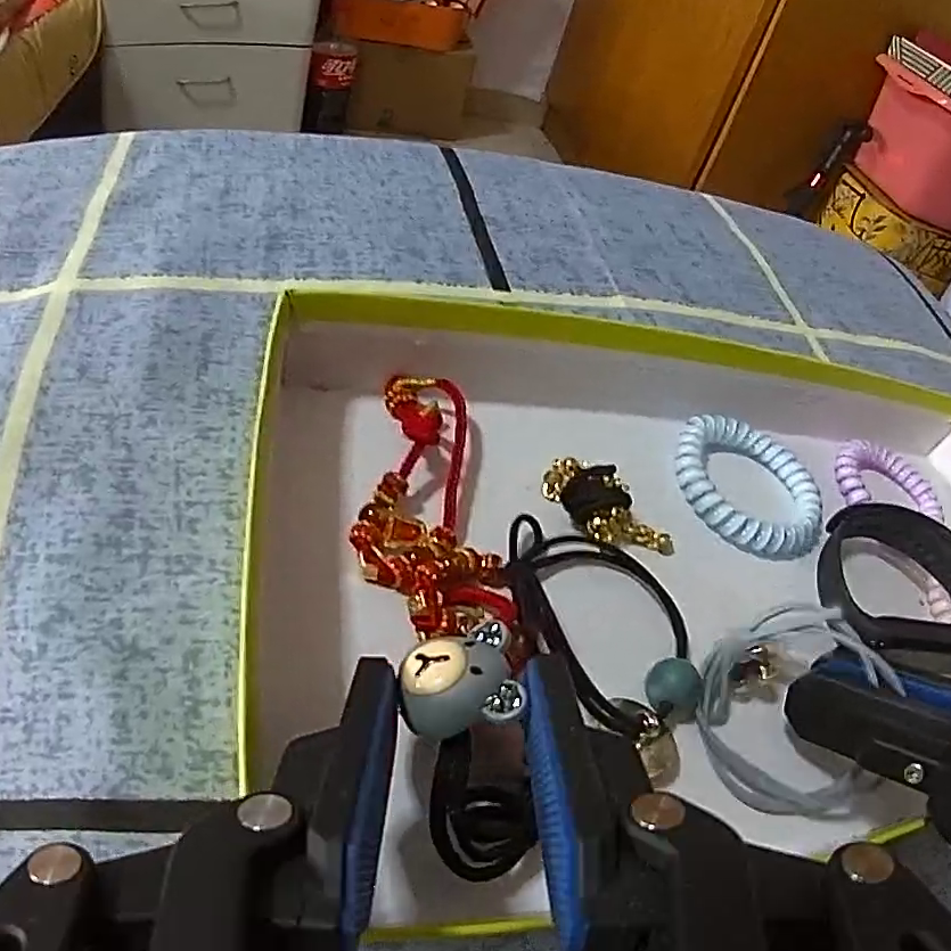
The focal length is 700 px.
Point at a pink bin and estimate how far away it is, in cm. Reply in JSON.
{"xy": [932, 157], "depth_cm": 77.2}
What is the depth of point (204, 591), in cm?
15.2
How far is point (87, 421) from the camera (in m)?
0.17
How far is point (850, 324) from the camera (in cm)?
31.5
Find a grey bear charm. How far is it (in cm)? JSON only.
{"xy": [457, 681], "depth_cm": 11.6}
